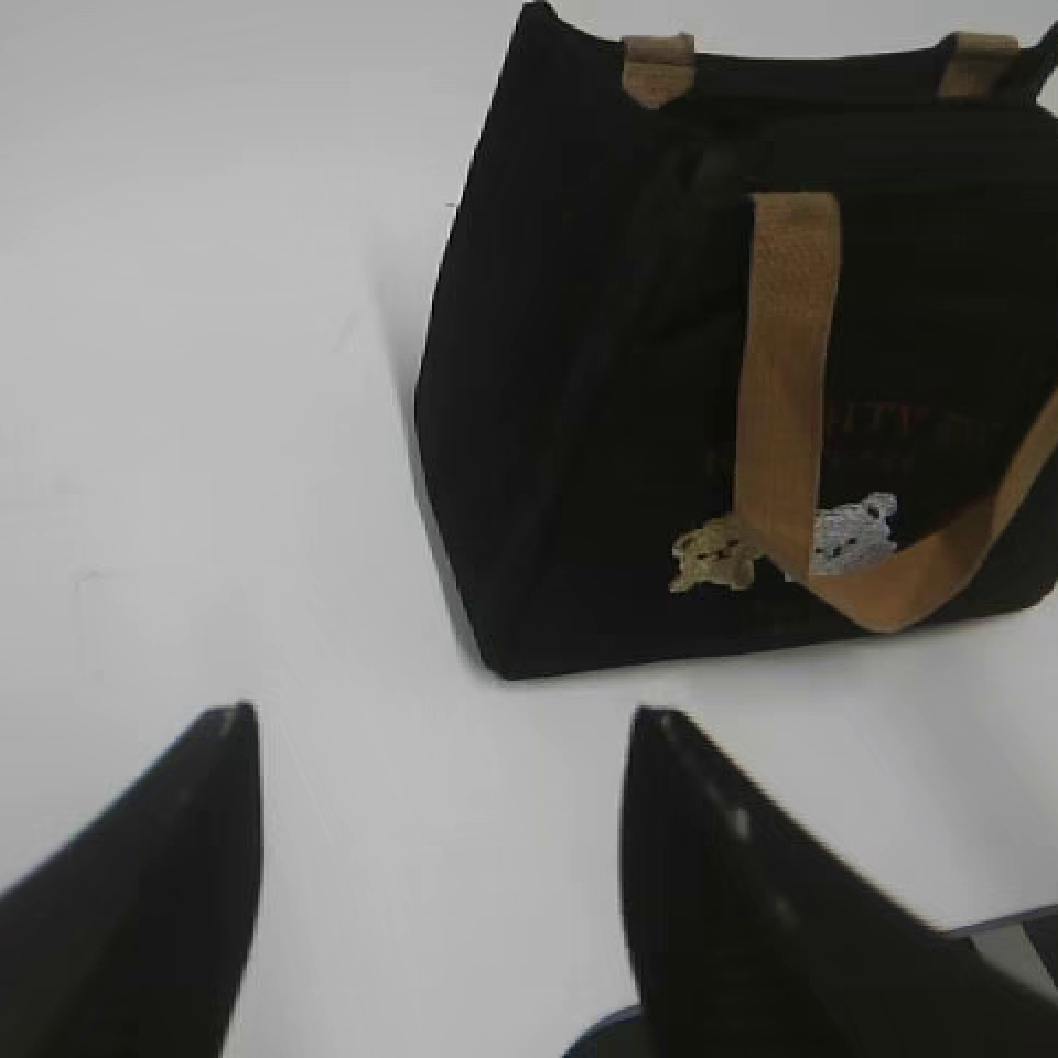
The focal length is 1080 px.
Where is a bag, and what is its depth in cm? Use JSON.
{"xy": [770, 384], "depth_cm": 31.6}
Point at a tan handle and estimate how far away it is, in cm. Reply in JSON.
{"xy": [796, 263], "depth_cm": 29.4}
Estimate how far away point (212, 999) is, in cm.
9.9
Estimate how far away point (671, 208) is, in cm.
28.3
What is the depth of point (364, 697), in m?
0.38
